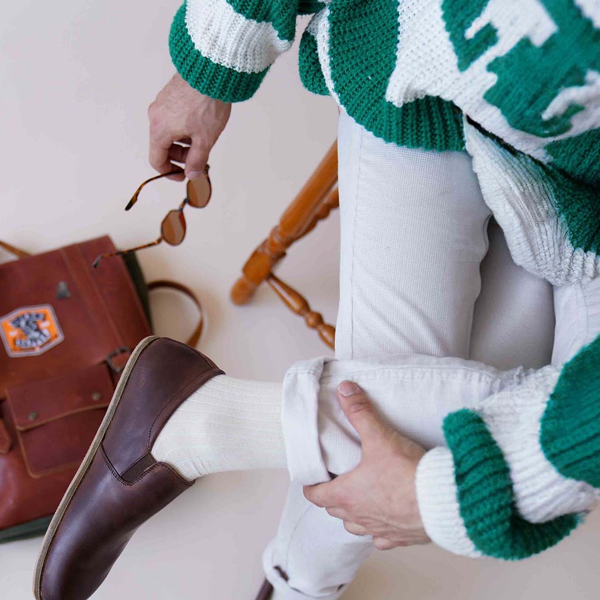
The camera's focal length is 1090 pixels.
Is the leather backpack more distant from the camera than 100 inches? Answer yes or no.
Answer:
no
Say the depth of the sunglasses. Measure in inches. No need to be exact. Answer in a sentence.
Answer:
It's roughly 49 inches from the lens.
what depth is the brown leather loafer at (119, 473) at
Measure in inches. No need to be exact. Tell me briefly.
Answer:
About 41 inches.
How far off is the spot at (558, 226) from whoever took this picture (inches)? No need to be exact. Answer in a sentence.
Answer:
The camera is 38 inches from the spot at (558, 226).
Which of the two, the spot at (599, 419) or the spot at (182, 93), is further from the camera? Answer in a sentence.
Answer:
The spot at (182, 93) lies farther out.
Camera distance of the spot at (410, 479) (inches)? No need to be exact. Tell me briefly.
Answer:
Looks like 36 inches.
If I drew a straight line from the leather backpack at (18, 378) to the sunglasses at (174, 215), how long would it be (inches)? No need to be exact. Tell me briefly.
Answer:
Estimated: 11 inches.
